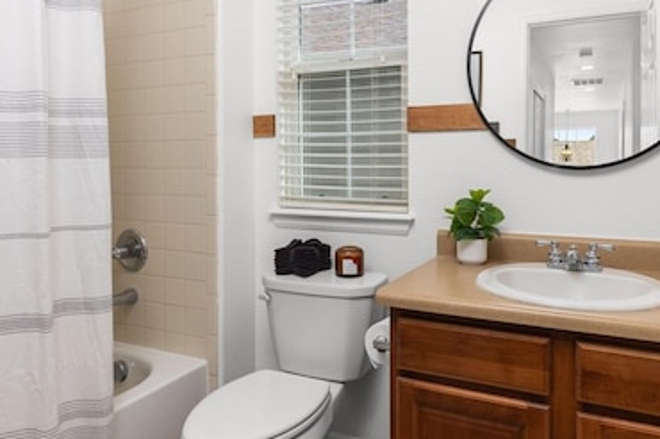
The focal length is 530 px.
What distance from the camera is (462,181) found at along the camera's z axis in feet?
5.93

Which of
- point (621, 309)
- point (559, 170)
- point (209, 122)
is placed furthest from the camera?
point (209, 122)

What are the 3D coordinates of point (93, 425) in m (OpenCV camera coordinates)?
(-0.69, 0.60, 1.66)

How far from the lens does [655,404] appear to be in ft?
3.59

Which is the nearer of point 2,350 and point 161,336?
point 2,350

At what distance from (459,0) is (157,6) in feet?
3.90

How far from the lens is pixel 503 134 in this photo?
5.64 feet

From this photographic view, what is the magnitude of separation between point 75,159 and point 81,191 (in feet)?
0.31

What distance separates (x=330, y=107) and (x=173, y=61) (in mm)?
641

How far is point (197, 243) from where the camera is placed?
2.09 meters

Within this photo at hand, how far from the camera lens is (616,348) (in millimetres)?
1126

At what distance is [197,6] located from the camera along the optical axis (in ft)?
6.57

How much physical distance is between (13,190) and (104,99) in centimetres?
38

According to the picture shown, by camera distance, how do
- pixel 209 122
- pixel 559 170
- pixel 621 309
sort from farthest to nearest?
pixel 209 122, pixel 559 170, pixel 621 309

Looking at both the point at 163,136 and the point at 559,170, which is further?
the point at 163,136

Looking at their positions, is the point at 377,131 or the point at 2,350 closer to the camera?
the point at 2,350

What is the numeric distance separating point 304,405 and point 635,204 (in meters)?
1.17

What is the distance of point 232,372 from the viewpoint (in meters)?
2.14

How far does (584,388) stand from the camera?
45.9 inches

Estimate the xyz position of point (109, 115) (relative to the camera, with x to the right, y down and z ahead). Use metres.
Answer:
(-0.92, -0.45, 2.27)

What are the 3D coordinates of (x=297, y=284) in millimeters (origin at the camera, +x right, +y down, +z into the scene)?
(-107, 216, 1838)

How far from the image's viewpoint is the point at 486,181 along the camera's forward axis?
1771 millimetres

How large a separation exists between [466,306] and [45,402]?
1156mm
